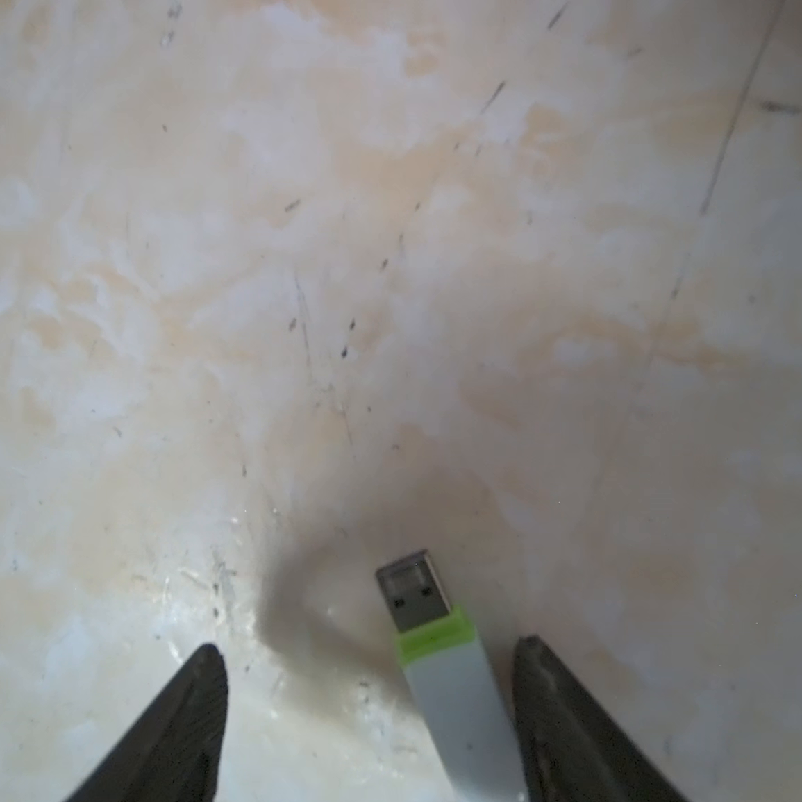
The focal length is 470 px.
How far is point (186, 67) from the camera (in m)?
0.103
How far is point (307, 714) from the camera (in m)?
0.106
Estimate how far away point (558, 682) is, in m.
0.080
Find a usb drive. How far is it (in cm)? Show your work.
Position in the image: (441, 652)
Edges: (421, 713), (496, 683)
Apparent size = √((496 − 421)² + (713 − 683)²) = 81 px
True size ≈ 1.6 cm
Distance from the camera = focal length × true size / apparent size = 470 × 1.6 / 81 = 9.3 cm
